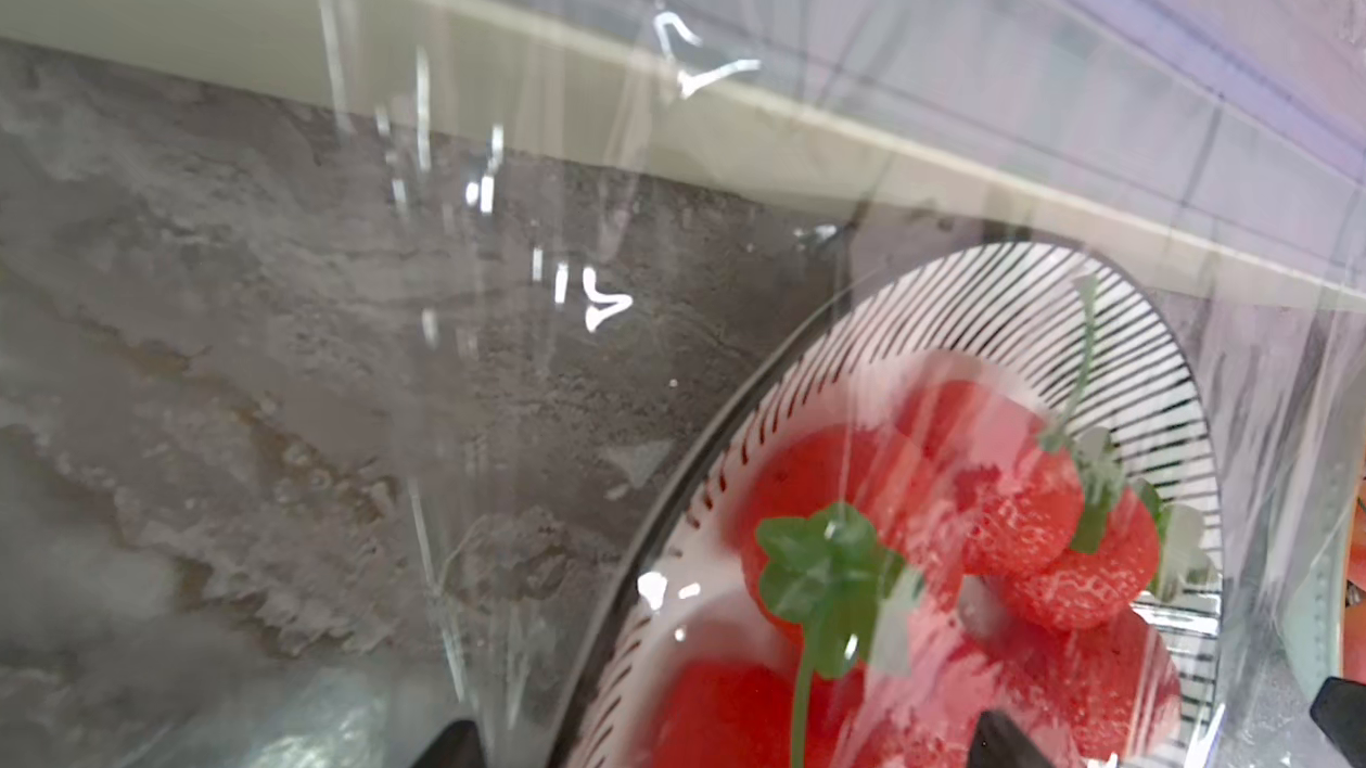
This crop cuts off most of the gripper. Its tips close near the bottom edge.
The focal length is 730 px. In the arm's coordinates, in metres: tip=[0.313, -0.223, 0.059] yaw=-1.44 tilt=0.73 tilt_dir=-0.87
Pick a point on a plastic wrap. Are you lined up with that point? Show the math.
Plastic wrap: pixel (184, 412)
Spot straight below the gripper: (576, 611)
Gap right in the image ≈ -0.055 m
Gap up in the image ≈ 0.041 m
Image right, in the arm's axes = (cos(yaw), sin(yaw)) = (cos(-1.44), sin(-1.44)) = (0.130, -0.991)
Image up, in the arm's axes = (-sin(yaw), cos(yaw)) = (0.991, 0.130)
Move = gap right · image right + gap up · image up = -0.055 · (0.130, -0.991) + 0.041 · (0.991, 0.130) = (0.033, 0.060) m
Target = tip + move = (0.313, -0.223) + (0.033, 0.060) = (0.346, -0.163) m
Distance to move = √(0.033² + 0.060²) = 0.068 m
Lined up (within 0.02 m)? 0.068 ≥ 0.02, so no
